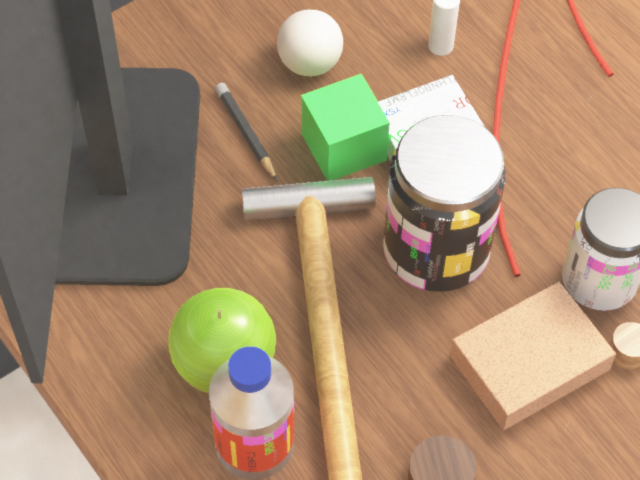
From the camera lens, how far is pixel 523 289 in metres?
1.237

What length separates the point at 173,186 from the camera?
127.4cm

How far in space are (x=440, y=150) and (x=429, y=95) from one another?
0.551 feet

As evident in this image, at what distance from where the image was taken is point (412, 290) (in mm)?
1236

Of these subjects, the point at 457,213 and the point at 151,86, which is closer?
the point at 457,213

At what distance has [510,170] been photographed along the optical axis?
51.13 inches

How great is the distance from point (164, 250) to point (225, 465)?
0.644ft

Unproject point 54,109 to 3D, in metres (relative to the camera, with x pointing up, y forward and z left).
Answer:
(0.092, 1.062, 0.187)

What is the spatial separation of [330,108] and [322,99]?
11mm

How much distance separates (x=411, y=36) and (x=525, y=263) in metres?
0.255

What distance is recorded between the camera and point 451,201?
1122 mm

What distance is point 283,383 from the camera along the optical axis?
1076mm

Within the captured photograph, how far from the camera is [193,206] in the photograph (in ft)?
4.187

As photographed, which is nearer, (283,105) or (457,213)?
(457,213)

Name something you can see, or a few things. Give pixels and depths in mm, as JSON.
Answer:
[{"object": "jar", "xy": [443, 202], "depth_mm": 1122}, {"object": "cube", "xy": [344, 127], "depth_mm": 1252}]

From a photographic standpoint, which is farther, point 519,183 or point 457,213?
point 519,183

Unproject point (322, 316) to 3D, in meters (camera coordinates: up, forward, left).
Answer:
(-0.061, 1.193, -0.002)

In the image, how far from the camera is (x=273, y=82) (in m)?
1.345
